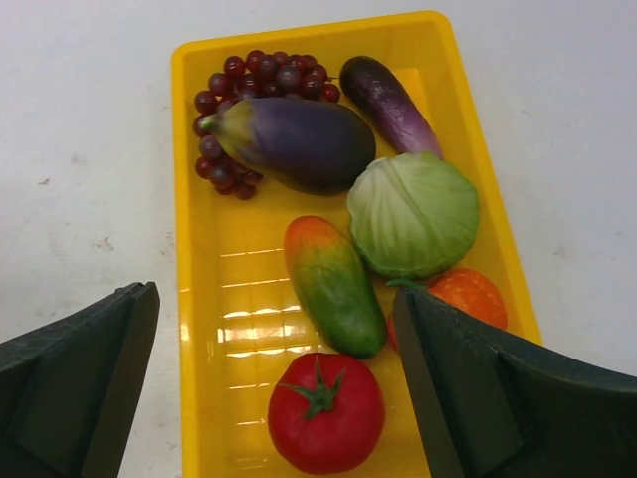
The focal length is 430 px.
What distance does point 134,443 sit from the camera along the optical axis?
0.330m

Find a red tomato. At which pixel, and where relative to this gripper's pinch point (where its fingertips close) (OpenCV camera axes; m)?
[327,412], offset (0.021, 0.092, 0.127)

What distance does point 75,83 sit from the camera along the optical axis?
434 mm

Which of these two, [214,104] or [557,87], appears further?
[557,87]

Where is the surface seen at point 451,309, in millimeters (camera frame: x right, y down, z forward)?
(35, 18, 117)

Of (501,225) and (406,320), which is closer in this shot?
(406,320)

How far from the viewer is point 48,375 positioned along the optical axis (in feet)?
0.252

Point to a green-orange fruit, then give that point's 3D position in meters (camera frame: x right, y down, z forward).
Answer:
(331, 285), at (0.009, 0.033, 0.310)

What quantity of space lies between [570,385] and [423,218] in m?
0.243

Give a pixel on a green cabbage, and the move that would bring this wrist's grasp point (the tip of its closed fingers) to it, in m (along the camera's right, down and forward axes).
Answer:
(413, 214), offset (0.080, -0.035, 0.154)

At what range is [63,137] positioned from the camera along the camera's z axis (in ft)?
1.357

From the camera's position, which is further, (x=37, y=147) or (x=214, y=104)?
(x=37, y=147)

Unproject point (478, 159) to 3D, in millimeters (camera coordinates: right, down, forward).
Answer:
(121, -61, 341)

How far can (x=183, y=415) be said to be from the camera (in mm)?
280

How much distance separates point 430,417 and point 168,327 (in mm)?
290

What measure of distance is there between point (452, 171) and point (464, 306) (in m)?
0.097

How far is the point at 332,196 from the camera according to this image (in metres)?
0.374

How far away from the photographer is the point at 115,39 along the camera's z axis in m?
0.452

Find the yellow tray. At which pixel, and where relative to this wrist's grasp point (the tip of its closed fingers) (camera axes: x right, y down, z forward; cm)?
(198,289), offset (-7.5, 2.0, 17.0)

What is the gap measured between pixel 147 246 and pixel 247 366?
0.141 meters

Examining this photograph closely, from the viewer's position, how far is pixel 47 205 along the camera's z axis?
1.284ft
